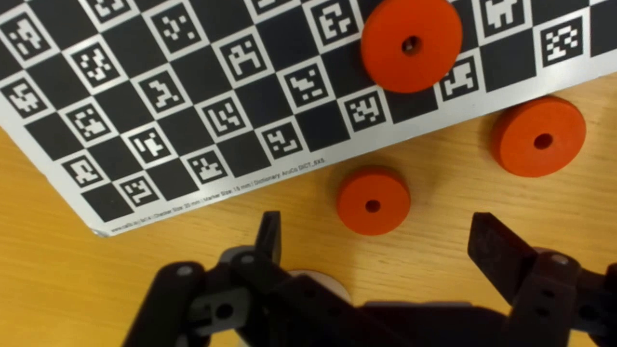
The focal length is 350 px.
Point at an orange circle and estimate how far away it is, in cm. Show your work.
Location: (372, 222)
Endpoints: (336, 200), (410, 200)
Size in pixels = 410 − 336 = 74 px
Physical size ≈ 3.6 cm
Depth = focal length × physical size ÷ size in pixels = 350 × 3.6 ÷ 74 = 17.0 cm
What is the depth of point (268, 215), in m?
0.148
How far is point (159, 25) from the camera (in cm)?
14.2
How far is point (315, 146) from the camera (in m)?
0.167
